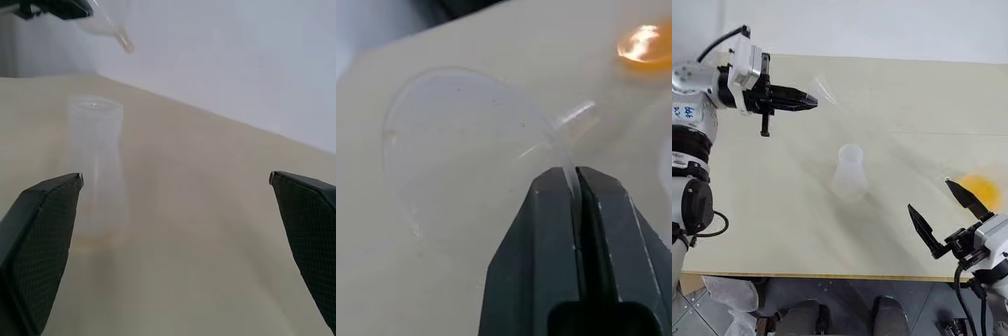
> distance camera the surface at <644, 267>
Measure in cm. Round it. Leave out the unit.
6
> Compute the depth of the surface at <519, 216> in camera coordinates. Measure in cm. Round it. Leave out the unit.
7
> How far does the camera sit from the surface at <486, 315> in cm? Round it. Leave out the unit.
6
